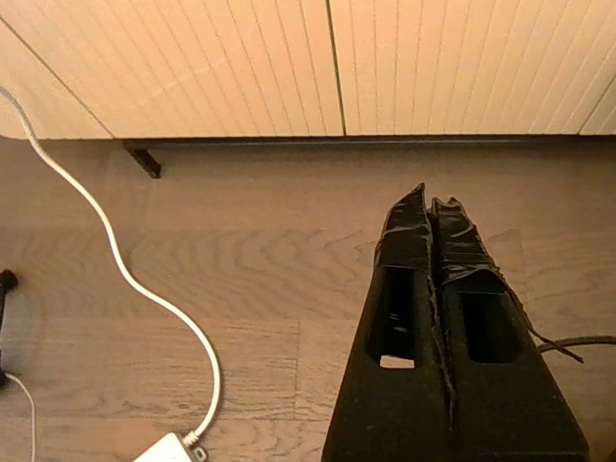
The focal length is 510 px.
What's the depth to point (89, 170)?
84.0 centimetres.
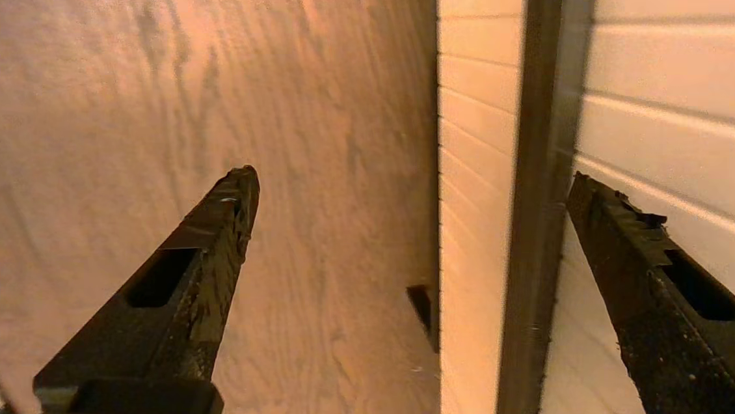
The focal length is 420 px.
What's the depth to point (512, 110)?
19.6 centimetres.
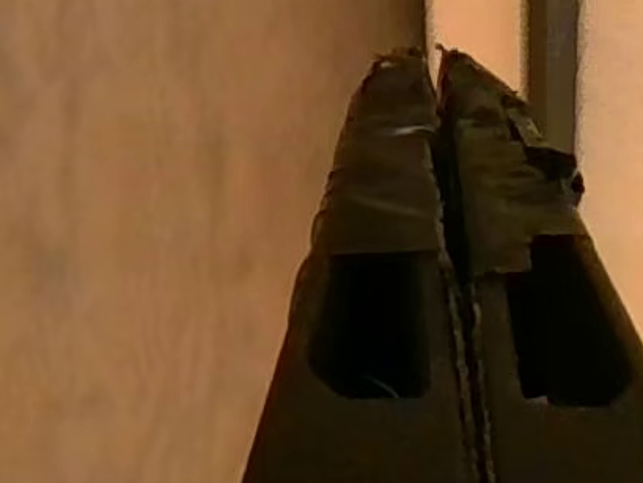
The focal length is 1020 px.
What's the depth to point (63, 324)?
65.2 centimetres.
